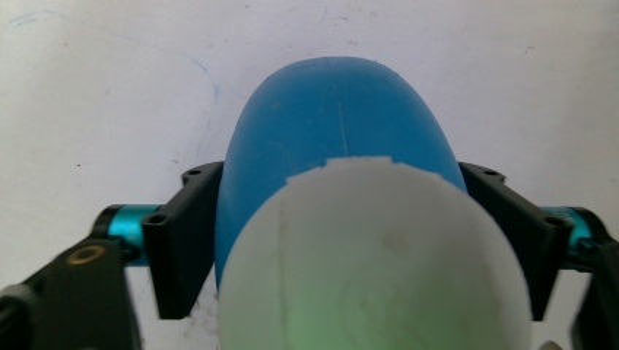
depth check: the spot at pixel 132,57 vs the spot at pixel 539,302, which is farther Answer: Ranking the spot at pixel 132,57 and the spot at pixel 539,302 by depth, the farther comes out as the spot at pixel 132,57.
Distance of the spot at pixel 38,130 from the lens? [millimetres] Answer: The distance from the camera to the spot at pixel 38,130 is 232 mm.
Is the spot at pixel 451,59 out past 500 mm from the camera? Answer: No.
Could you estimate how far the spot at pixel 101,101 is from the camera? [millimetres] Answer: The depth of the spot at pixel 101,101 is 233 mm.
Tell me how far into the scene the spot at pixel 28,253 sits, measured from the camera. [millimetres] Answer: The camera's distance to the spot at pixel 28,253 comes out to 222 mm.
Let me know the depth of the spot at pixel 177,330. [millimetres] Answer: The spot at pixel 177,330 is at a depth of 216 mm.
